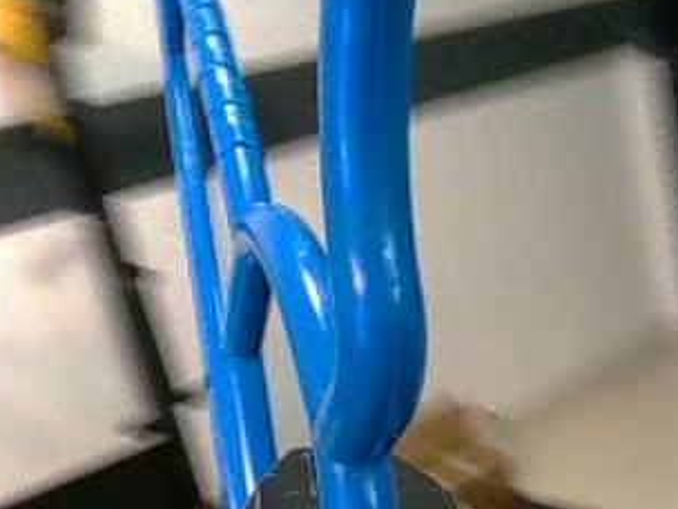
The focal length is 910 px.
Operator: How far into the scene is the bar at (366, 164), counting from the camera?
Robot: 65 millimeters
